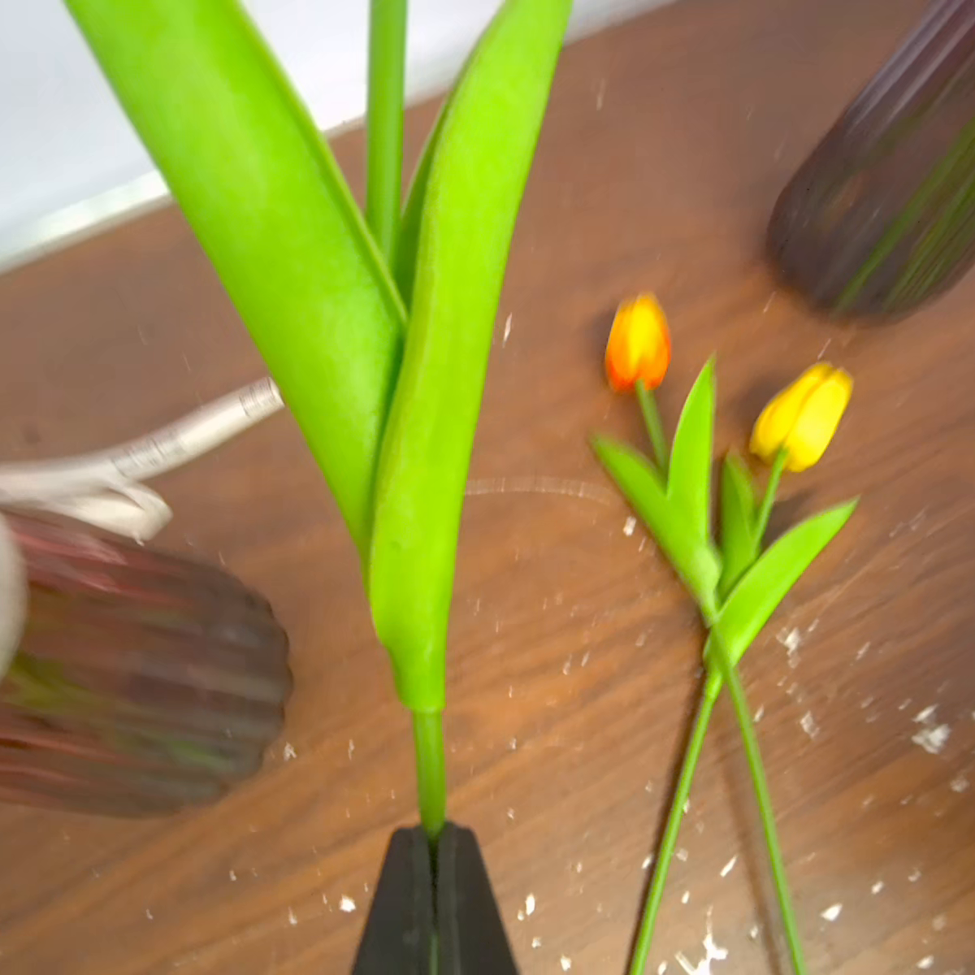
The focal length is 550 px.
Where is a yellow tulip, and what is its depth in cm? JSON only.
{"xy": [798, 421], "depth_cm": 28.2}
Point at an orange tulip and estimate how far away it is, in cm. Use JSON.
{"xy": [641, 340], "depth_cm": 30.7}
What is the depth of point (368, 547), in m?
0.083
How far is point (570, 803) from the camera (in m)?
0.256
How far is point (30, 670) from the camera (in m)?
0.127
